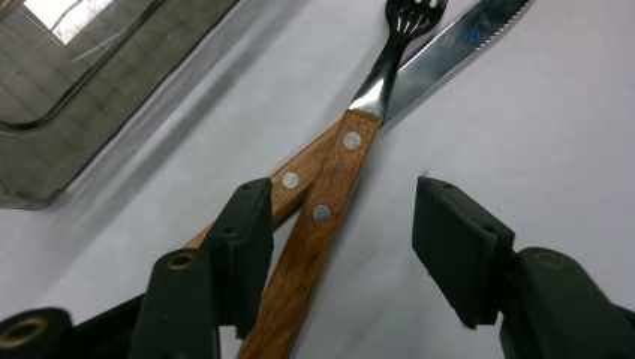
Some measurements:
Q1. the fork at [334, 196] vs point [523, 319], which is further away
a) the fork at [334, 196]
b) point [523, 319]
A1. a) the fork at [334, 196]

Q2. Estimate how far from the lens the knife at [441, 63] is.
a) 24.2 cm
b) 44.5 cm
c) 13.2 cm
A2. c) 13.2 cm

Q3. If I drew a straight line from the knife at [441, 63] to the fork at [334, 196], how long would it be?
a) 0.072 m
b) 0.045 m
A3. a) 0.072 m

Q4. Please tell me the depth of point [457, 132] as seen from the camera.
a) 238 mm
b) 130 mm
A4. b) 130 mm

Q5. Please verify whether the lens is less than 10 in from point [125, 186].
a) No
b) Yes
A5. b) Yes

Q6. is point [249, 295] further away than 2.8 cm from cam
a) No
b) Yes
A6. b) Yes

